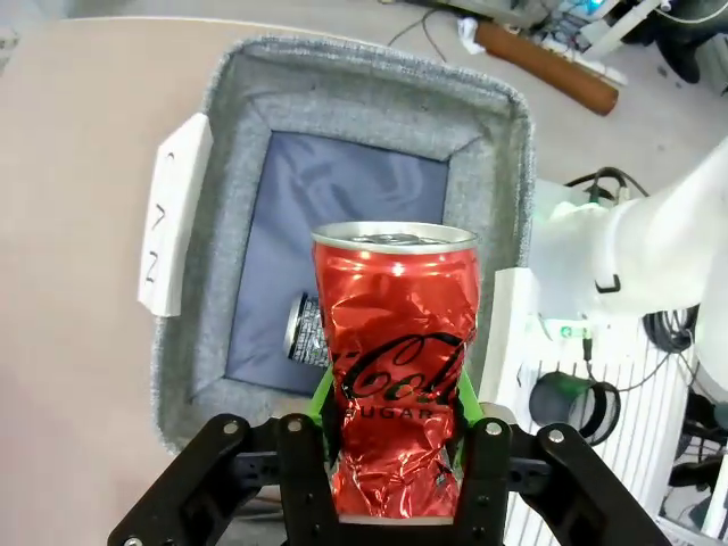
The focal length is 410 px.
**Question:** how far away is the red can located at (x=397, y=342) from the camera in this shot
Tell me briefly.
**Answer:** 114 mm or so.

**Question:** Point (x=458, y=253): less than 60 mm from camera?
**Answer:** No.

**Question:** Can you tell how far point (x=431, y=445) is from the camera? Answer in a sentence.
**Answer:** It's about 120 mm away.

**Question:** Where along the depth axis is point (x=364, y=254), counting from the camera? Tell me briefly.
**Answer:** Around 109 mm.

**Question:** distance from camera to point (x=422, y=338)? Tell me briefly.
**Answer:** Roughly 113 mm from the viewpoint.

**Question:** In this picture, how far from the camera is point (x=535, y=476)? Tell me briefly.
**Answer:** About 103 mm.

